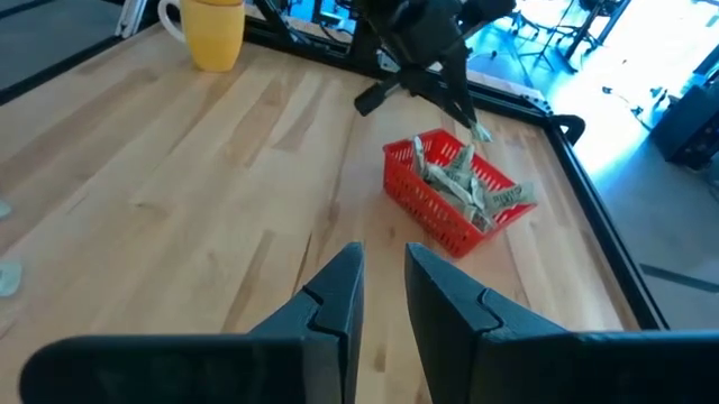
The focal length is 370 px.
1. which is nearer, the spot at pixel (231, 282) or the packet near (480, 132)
spot at pixel (231, 282)
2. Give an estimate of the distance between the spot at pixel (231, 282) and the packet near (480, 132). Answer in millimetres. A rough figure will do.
304
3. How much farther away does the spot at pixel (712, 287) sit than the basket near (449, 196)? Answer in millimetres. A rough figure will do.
1442
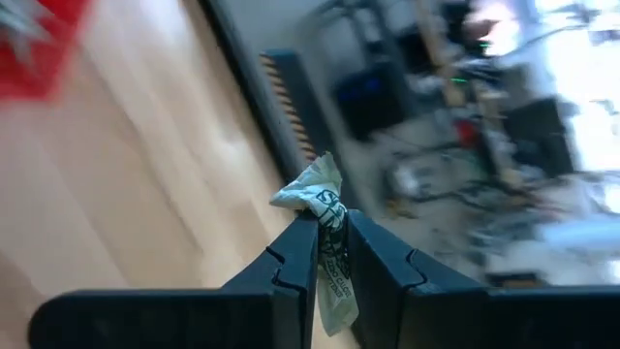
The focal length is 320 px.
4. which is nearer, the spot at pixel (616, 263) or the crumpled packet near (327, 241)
crumpled packet near (327, 241)
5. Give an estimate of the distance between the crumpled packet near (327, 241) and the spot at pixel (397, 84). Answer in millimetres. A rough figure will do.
2486
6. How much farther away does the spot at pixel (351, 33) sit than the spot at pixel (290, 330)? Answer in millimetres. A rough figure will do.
2787
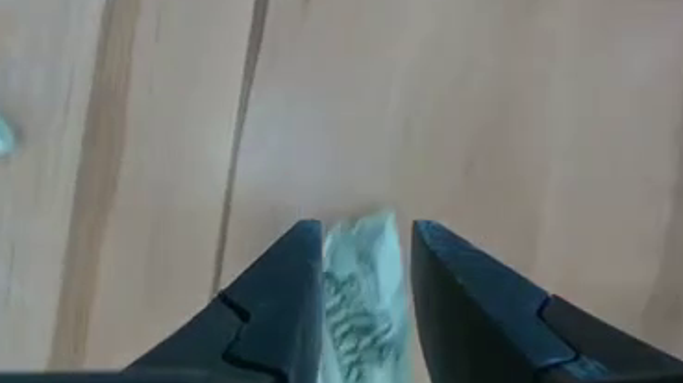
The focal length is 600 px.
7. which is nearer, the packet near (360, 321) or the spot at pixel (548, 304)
spot at pixel (548, 304)
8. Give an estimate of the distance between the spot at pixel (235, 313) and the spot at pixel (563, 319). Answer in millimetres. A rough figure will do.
38
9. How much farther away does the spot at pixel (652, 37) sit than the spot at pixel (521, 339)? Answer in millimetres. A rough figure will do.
97
